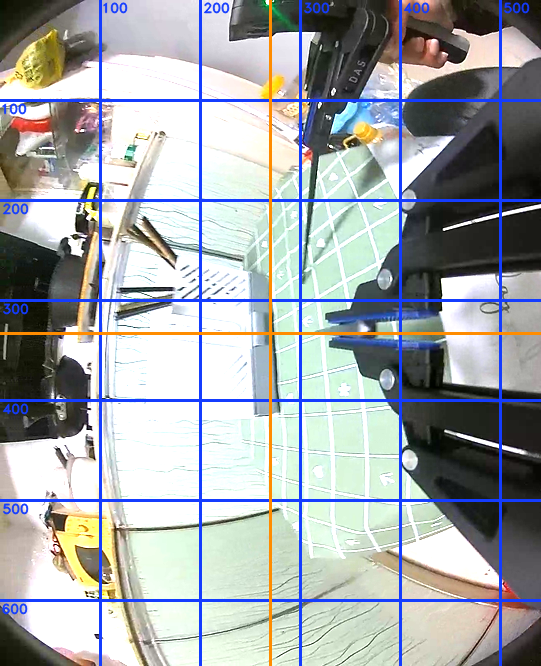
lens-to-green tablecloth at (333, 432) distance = 27.4 centimeters.
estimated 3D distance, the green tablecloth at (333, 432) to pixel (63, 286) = 95.1 centimeters.
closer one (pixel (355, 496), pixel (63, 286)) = Pixel (355, 496).
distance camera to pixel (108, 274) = 58.4 centimeters.
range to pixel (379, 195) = 25.0 centimeters.
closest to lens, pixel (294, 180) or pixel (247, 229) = Pixel (294, 180).
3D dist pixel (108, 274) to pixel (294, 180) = 53.8 centimeters.
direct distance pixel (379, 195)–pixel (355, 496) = 34.1 centimeters.
